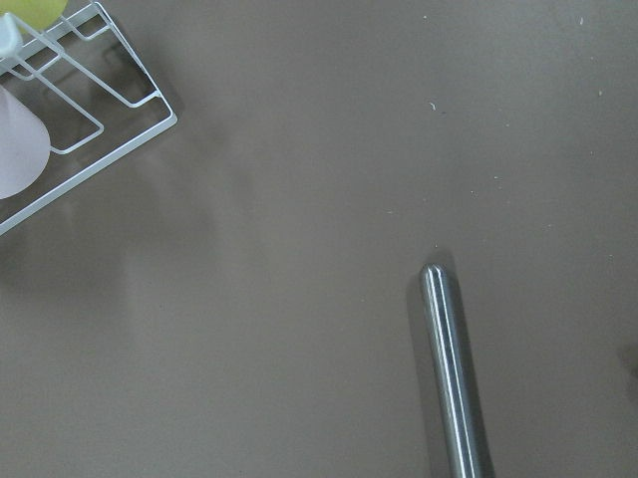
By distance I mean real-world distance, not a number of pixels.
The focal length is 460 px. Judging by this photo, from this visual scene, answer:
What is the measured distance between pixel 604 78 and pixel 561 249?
166mm

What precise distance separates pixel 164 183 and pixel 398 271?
8.59 inches

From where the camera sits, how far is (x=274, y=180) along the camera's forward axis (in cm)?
41.0

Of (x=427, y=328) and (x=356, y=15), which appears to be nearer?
(x=427, y=328)

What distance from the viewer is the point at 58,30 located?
415mm

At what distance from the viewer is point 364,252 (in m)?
0.40

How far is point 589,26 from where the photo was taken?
43.0cm

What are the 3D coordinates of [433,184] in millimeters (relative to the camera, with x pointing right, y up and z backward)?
(100, 50, -410)

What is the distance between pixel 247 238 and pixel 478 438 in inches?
9.95

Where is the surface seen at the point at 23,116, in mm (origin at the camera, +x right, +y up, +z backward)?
(-196, 83, -306)

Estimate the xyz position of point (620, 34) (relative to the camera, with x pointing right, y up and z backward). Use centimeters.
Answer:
(28.1, 19.4, -42.9)

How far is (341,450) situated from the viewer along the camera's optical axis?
0.38 metres

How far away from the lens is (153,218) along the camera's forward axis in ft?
1.33

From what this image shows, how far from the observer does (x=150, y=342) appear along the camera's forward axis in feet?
1.28

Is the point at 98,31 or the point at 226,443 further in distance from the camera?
the point at 98,31

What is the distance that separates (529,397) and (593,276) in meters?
0.12

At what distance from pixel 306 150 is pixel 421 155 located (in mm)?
102

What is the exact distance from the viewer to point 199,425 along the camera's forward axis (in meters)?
0.38

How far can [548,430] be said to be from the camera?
385mm

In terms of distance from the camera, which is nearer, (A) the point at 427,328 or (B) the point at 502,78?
(A) the point at 427,328

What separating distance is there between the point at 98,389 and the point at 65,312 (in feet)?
0.23
